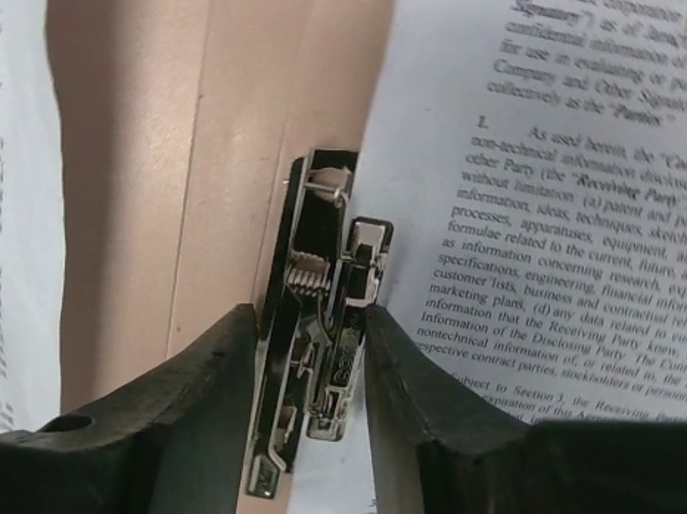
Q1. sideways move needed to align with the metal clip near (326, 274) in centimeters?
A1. right by 0.4

